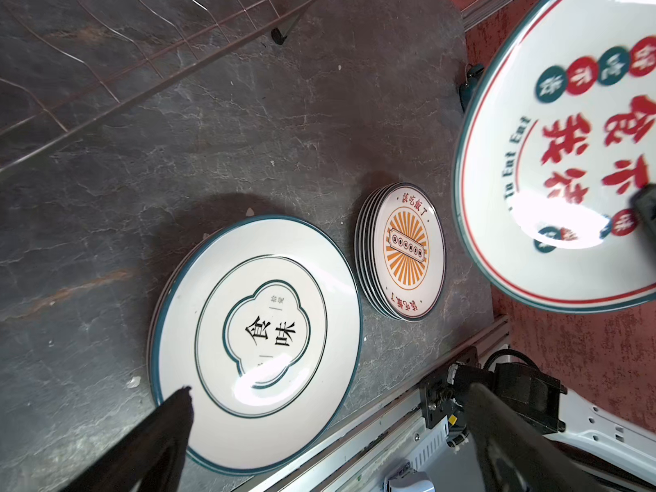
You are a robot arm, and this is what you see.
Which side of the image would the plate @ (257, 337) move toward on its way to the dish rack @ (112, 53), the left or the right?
left
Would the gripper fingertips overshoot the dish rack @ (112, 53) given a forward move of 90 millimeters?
no
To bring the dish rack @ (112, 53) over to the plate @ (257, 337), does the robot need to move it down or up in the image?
down
